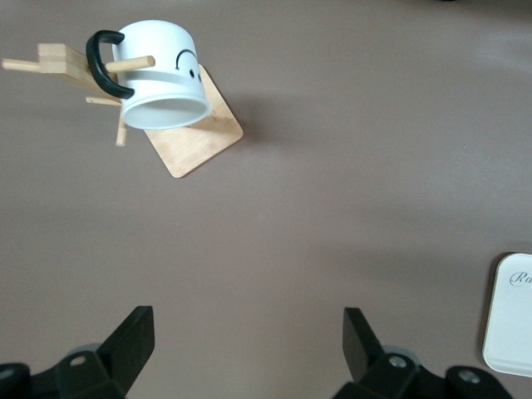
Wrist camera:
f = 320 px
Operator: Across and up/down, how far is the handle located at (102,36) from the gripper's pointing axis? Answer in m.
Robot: The alignment correction needed for the handle located at (102,36) in the gripper's own frame is 0.133 m to the left and 0.195 m up.
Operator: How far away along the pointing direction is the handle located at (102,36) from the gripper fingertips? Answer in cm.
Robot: That'd be 12.9 cm.
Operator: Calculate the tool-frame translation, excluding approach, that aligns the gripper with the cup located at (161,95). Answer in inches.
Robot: To center the cup located at (161,95) on the tool axis, the gripper moves 3.7 in to the left and 6.0 in up.
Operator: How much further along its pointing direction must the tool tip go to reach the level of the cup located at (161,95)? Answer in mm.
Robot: 160 mm ahead.
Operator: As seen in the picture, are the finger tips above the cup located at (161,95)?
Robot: No.
